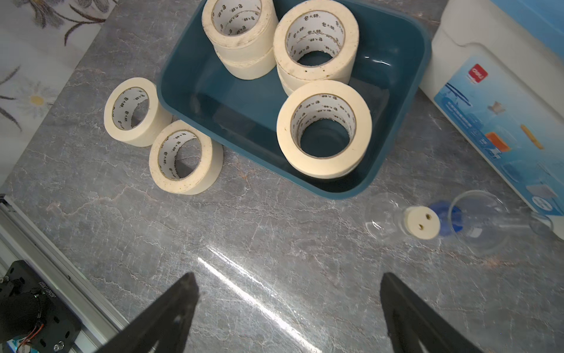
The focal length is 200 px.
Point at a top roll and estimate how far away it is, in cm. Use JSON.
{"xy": [318, 26], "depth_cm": 29.1}
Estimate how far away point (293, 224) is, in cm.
30.8
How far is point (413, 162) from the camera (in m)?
0.292
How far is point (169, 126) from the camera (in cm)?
34.1
